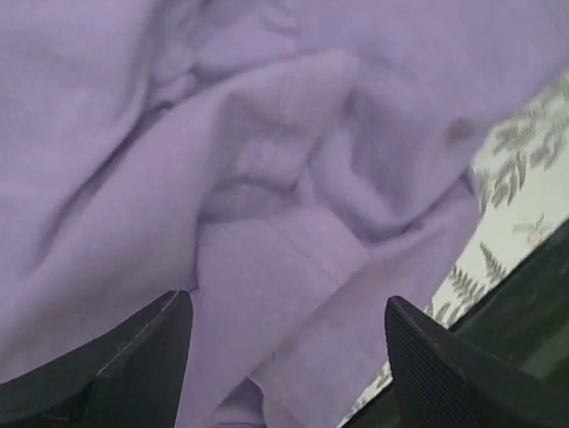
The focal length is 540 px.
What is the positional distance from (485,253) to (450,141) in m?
0.08

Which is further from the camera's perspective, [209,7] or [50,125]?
[209,7]

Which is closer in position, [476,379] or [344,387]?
[476,379]

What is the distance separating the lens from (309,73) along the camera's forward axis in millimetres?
228

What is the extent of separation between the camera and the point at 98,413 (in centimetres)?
8.0

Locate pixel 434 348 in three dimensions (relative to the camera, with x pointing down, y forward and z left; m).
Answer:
(0.025, 0.099, -0.028)

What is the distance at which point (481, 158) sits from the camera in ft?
0.84

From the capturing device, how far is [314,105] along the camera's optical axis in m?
0.23

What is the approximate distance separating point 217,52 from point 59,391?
17.2 cm

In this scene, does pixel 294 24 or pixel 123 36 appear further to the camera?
pixel 294 24

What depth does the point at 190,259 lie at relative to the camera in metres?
0.20

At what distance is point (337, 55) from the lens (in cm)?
23.3

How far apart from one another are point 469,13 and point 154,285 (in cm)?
17.3

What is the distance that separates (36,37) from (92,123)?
0.03 m

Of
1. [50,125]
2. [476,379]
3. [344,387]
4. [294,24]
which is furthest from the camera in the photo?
[344,387]

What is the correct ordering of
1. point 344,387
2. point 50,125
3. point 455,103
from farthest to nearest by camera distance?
1. point 344,387
2. point 455,103
3. point 50,125

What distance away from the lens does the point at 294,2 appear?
0.23 meters

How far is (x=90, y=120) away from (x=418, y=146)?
0.12 m

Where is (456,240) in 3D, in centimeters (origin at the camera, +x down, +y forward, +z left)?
(1.1, 23.4, -7.5)

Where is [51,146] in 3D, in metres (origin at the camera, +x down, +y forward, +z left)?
(-0.023, 0.184, 0.079)

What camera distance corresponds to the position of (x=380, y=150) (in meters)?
0.23

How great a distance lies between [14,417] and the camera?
6.2 centimetres

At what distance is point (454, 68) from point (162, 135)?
11.9 centimetres
